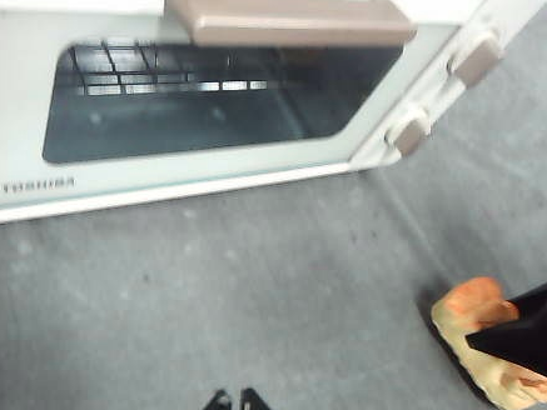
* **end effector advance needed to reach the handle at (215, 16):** 14.6cm
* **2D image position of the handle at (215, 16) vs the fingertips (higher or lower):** higher
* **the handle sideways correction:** 0.9cm to the left
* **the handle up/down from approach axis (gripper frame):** 8.8cm up
